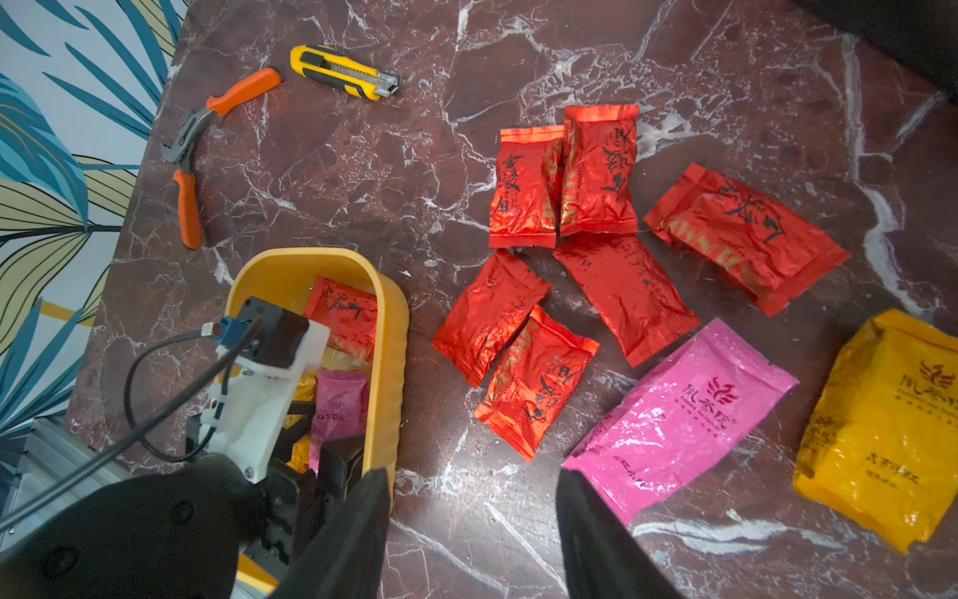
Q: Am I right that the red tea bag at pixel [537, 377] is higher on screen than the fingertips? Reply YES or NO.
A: YES
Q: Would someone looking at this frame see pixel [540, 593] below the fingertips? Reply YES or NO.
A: YES
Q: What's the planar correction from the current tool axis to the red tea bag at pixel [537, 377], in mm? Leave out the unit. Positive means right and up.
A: 47, -72
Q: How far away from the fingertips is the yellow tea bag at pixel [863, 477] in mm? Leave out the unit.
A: 232
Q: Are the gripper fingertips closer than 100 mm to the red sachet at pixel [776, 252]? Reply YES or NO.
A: NO
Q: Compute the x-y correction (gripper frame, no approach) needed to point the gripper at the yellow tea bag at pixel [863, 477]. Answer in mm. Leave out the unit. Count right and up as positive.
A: 211, -76
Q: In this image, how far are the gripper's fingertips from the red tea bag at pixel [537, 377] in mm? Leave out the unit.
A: 158
